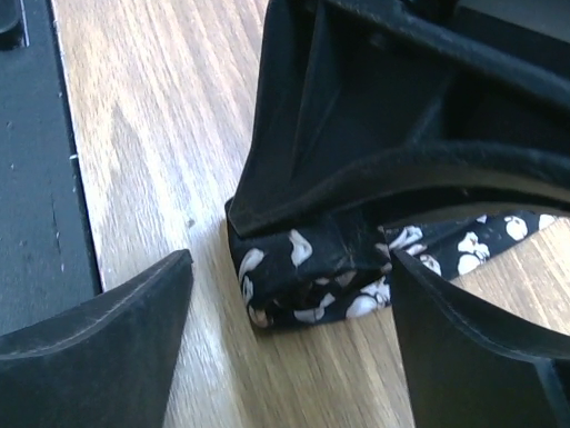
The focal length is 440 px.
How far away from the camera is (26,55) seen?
0.18m

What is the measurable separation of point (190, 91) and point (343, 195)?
0.12m

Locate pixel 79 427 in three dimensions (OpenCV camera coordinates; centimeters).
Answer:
(-3.7, 3.8, 8.0)

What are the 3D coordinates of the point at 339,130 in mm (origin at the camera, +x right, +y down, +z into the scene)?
(13, -20, 103)

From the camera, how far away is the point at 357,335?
0.534 ft

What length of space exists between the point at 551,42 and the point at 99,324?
3.71 inches

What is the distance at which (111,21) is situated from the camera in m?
0.20

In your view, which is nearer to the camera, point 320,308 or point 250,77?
point 320,308

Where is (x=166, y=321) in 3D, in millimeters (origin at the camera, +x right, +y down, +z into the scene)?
(-34, 31, 127)

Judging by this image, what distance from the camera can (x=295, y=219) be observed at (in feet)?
0.39

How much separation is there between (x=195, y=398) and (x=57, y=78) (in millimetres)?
135

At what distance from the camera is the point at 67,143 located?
0.17 meters

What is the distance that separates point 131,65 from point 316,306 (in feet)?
0.42

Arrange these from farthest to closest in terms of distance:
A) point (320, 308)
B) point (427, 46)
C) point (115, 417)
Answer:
point (320, 308) → point (115, 417) → point (427, 46)

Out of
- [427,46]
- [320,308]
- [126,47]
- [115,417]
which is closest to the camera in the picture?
[427,46]

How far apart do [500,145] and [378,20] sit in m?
0.04

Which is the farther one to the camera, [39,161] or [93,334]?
[39,161]

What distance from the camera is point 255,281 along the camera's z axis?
4.99 inches

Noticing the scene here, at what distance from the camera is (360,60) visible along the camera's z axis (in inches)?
3.95

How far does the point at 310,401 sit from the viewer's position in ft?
0.49

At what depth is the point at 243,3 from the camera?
0.737 ft

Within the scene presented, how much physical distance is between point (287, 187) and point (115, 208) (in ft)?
0.24
